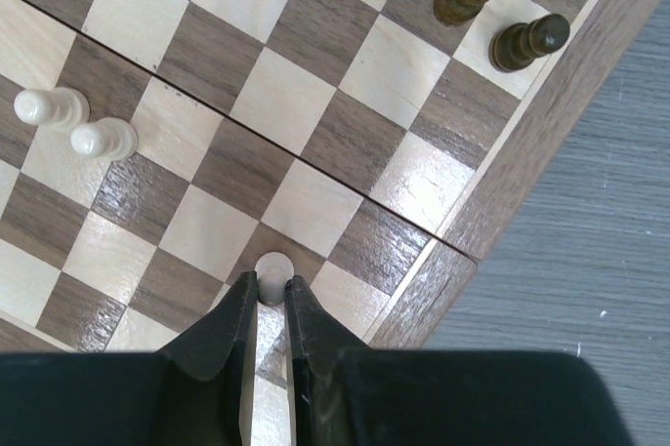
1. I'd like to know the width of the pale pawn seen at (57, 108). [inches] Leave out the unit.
0.5
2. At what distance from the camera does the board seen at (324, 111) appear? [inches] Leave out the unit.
6.2
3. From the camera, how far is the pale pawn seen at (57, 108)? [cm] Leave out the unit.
13.9
